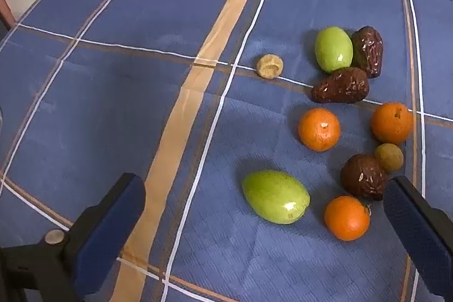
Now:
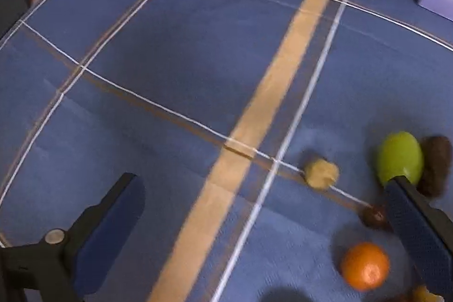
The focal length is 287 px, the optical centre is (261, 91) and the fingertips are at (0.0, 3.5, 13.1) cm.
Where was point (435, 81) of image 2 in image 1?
out of view
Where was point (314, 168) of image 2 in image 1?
[262, 61]
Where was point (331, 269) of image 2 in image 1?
[291, 138]
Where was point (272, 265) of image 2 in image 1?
[241, 141]
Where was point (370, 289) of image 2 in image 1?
[327, 148]
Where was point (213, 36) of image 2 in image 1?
out of view
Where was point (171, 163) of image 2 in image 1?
[154, 83]
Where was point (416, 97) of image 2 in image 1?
[346, 10]
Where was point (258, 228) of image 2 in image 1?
[226, 114]
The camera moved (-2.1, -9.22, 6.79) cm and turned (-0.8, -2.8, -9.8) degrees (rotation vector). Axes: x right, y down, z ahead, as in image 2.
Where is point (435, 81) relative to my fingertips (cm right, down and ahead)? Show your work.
Same point in image 1: out of view, so can't triangulate
Depth ~ 28.1 cm
Right of the camera ~ 19.6 cm
Down from the camera ~ -1.1 cm
From the fingertips = (right, down, depth) - fingertips = (19.6, -1.1, 28.1) - (0.0, 3.5, 13.1) = (19.6, -4.6, 15.0) cm
Between the fingers? no
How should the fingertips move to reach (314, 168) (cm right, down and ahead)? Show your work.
Same point in image 1: (262, 61)
Lens distortion: small
With the camera's turn undone = (262, 61) rotated by (0.8, 2.8, 9.8) degrees = (281, 59)
Disparity in y = 59 - 168 = -109 px
Pixels from centre = 59 - 91 = -32 px
Depth = (focal length * move down - pixels from centre * move ahead) / disparity = (287 * (-9.22) - (-32) * 6.79) / (-109) = (-2646.14 - (-217.28)) / (-109) = -2428.86 / (-109) = 22.3 cm
Right of the camera ~ 4.3 cm
Down from the camera ~ 6.2 cm
From the fingertips = (right, down, depth) - fingertips = (4.3, 6.2, 22.3) - (0.0, 3.5, 13.1) = (4.3, 2.7, 9.2) cm
Between the fingers? no
